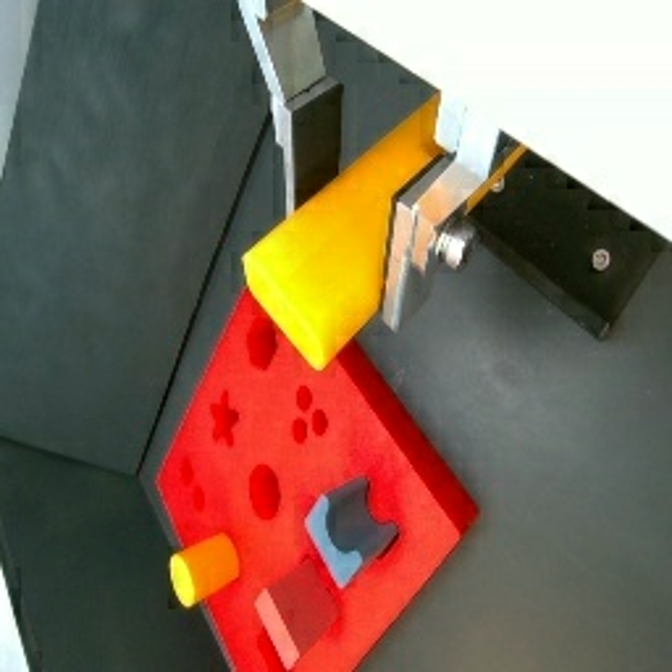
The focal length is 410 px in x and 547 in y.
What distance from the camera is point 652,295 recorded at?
24.4cm

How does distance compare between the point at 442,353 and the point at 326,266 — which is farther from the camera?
the point at 442,353

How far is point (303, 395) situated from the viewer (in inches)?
13.14

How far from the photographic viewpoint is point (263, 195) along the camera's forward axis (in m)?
0.423

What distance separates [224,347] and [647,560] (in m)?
0.330

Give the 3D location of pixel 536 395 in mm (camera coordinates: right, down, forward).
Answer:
(142, 29, 278)

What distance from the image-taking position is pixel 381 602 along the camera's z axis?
286mm

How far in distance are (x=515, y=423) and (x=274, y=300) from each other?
0.706 ft

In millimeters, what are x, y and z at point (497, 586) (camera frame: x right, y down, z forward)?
(120, 132, 289)

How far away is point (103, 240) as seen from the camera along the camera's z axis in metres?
0.431

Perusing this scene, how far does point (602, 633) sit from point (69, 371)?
1.752ft

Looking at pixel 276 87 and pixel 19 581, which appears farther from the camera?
pixel 19 581

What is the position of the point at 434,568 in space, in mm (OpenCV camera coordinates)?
(69, 112, 265)

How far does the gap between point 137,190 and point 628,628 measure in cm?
48.3

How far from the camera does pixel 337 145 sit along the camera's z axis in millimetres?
154

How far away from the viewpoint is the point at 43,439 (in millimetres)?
502

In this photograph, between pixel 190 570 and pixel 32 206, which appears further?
pixel 32 206

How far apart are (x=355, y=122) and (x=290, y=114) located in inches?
9.80

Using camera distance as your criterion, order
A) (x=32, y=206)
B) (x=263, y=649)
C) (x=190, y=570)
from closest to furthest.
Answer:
(x=190, y=570) < (x=263, y=649) < (x=32, y=206)

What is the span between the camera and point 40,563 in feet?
1.429

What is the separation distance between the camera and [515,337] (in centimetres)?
28.6

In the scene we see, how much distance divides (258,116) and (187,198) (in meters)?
0.097

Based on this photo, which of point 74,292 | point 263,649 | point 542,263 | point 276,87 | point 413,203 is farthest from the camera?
point 74,292
